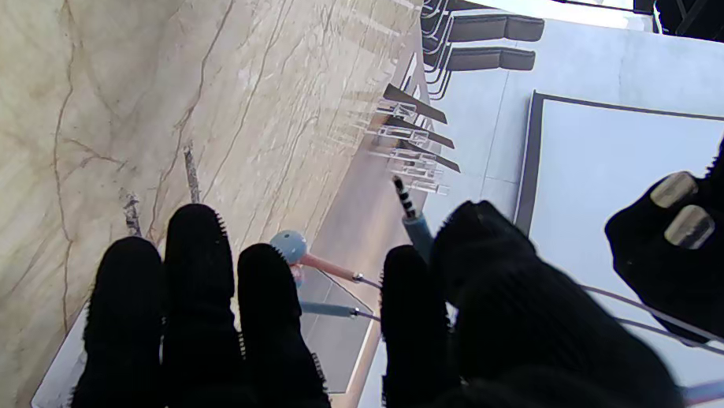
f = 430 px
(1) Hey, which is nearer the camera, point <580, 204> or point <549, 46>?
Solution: point <580, 204>
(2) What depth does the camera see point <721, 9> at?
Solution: around 3893 millimeters
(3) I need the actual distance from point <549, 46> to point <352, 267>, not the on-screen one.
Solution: around 846 millimeters
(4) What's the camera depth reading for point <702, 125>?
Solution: around 986 millimeters
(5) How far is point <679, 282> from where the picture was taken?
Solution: around 158 millimeters
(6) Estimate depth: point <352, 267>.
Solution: around 650 millimeters
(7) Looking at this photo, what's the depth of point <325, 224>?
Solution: around 687 millimeters
